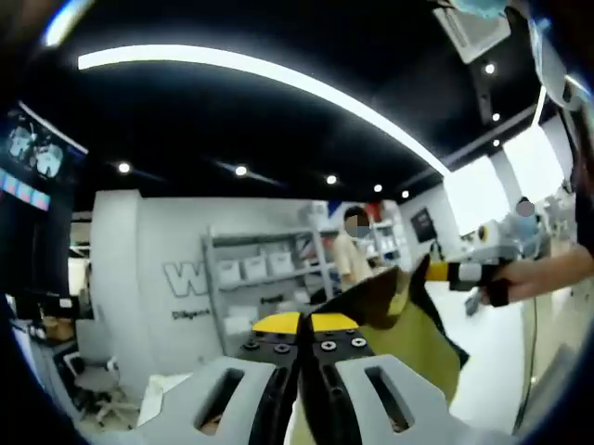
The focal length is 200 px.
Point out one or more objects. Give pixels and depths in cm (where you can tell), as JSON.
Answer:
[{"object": "person", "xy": [353, 250], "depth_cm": 163.3}, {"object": "garment", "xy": [408, 334]}, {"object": "office chair", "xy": [97, 389]}]

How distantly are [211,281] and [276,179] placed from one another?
2.14 meters

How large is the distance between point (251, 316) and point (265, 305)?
50.5 centimetres

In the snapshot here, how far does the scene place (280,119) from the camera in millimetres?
2469

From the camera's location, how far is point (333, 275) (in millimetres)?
3497

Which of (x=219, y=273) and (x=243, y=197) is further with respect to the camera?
(x=243, y=197)

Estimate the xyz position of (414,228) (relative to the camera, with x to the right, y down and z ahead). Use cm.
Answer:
(142.8, 6.8, 222.9)

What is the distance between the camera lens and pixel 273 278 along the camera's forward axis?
2251mm

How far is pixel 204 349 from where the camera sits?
1.98 meters

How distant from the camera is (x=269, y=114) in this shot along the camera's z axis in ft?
7.70

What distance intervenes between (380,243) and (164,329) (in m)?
3.96

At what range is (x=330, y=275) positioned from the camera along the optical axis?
11.340 ft

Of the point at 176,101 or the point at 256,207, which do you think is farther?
the point at 256,207

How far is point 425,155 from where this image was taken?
9.832ft

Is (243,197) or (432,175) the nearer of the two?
(243,197)

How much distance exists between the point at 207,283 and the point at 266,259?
0.91 meters

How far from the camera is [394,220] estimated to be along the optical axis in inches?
187.75

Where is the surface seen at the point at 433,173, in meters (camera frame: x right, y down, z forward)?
(3.556, -1.329, 4.362)
